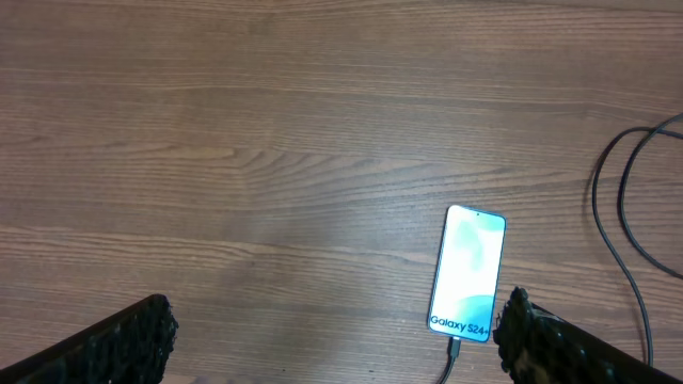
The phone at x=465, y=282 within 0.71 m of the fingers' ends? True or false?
true
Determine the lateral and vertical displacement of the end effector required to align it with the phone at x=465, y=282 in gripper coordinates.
right: 0.153 m; down: 0.216 m
